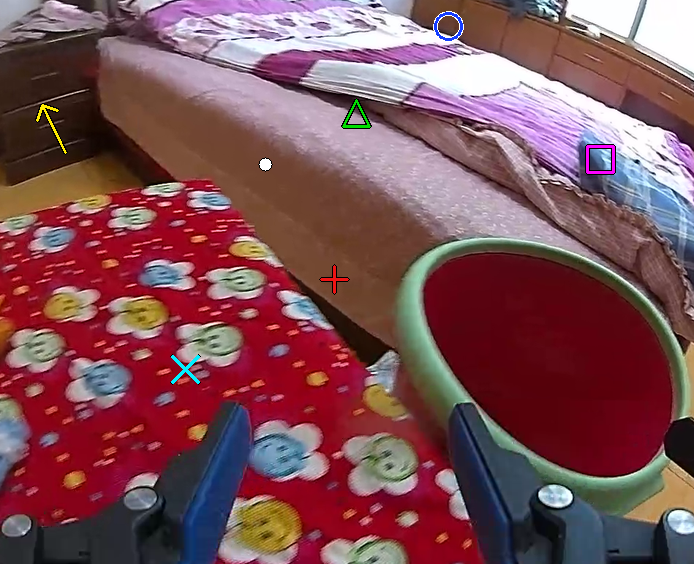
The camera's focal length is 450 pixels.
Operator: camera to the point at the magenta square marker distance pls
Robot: 64.1cm
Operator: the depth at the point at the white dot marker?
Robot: 89.2cm
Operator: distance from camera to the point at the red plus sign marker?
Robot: 87.8cm
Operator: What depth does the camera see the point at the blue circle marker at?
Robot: 282.2cm
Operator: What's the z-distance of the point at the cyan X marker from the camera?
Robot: 24.5cm
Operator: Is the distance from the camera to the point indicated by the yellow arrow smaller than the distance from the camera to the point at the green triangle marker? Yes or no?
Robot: no
